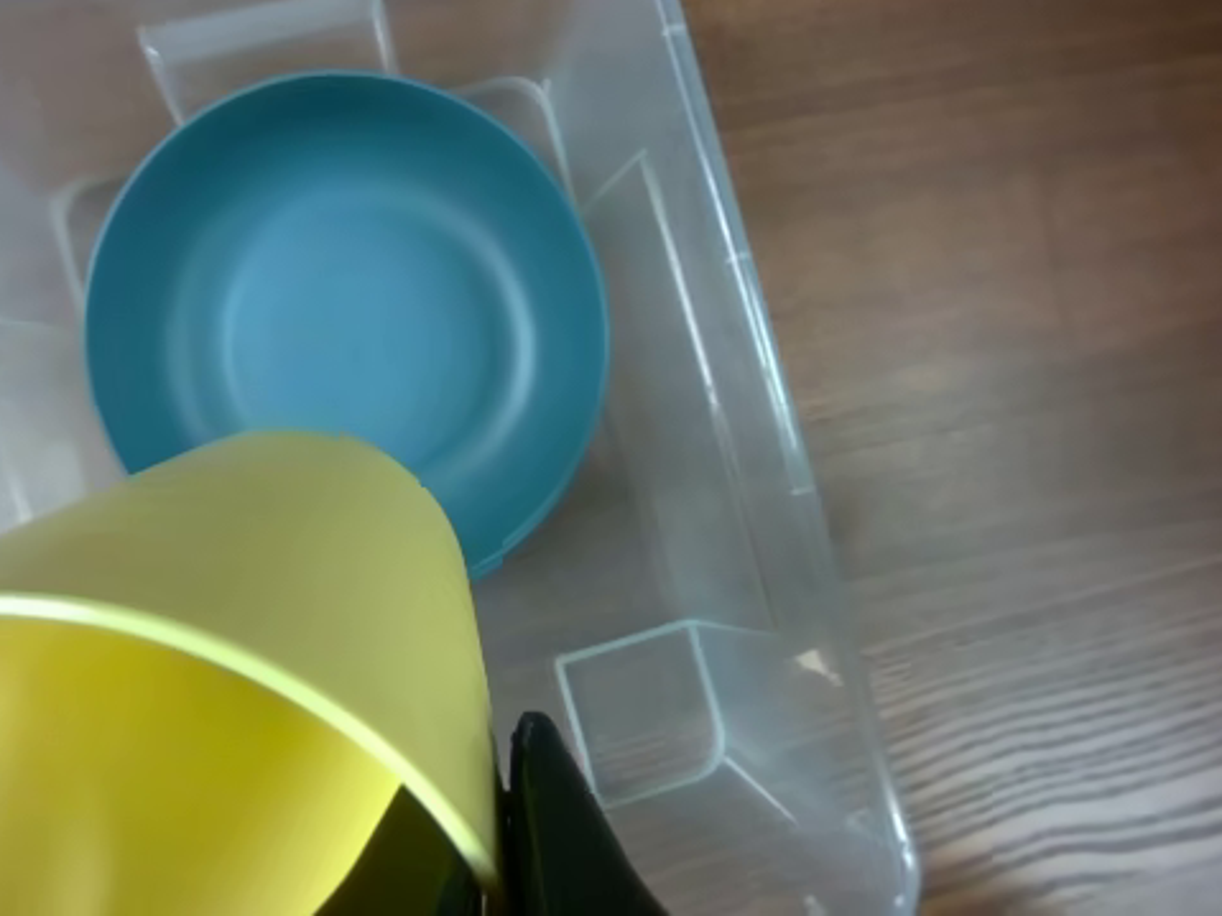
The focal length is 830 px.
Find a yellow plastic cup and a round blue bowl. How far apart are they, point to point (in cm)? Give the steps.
Yellow plastic cup: at (123, 687), depth ≈ 12.7 cm
Round blue bowl: at (353, 302), depth ≈ 37.2 cm
Offset in the image plane ≈ 10.6 cm
Depth offset = 37.2 - 12.7 = 24.5 cm
Total distance = sqrt(offset in the image plane^2 + depth offset^2) = sqrt(10.6^2 + 24.5^2) = 26.7 cm
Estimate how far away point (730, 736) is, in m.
0.400
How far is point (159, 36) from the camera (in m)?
0.345
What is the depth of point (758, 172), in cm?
41.4
